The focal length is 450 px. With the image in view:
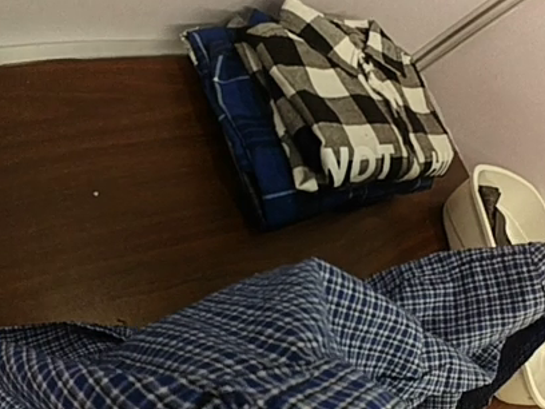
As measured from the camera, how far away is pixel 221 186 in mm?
413

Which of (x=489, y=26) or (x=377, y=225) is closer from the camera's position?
(x=377, y=225)

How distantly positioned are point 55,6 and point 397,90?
0.372 meters

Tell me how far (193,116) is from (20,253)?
0.689 feet

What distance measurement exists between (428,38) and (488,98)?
155mm

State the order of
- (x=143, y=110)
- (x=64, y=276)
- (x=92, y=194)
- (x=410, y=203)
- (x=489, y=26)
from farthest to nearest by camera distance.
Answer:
(x=489, y=26) → (x=410, y=203) → (x=143, y=110) → (x=92, y=194) → (x=64, y=276)

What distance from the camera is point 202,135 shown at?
42.6cm

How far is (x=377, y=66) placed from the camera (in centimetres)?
48.9

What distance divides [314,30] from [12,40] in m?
0.292

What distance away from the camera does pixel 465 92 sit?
765mm

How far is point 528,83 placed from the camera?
67.3 cm

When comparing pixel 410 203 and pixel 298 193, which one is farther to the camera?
pixel 410 203

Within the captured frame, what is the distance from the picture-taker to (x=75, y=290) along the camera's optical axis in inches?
11.80

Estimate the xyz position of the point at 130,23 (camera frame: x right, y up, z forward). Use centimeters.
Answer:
(-14.5, 17.9, 41.2)

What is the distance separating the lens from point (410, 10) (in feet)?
2.021

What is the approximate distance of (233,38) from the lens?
17.19 inches

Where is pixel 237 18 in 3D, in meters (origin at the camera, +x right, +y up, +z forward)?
(-0.044, 0.210, 0.480)

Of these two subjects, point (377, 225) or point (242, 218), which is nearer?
point (242, 218)

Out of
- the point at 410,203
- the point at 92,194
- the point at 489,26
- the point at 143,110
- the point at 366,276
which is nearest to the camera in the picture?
the point at 92,194

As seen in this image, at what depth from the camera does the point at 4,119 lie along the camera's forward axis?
12.55 inches

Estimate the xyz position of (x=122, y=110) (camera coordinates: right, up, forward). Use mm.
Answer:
(-136, 85, 387)

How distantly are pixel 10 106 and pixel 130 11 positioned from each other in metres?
0.147

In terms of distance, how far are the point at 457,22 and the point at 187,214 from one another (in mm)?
607
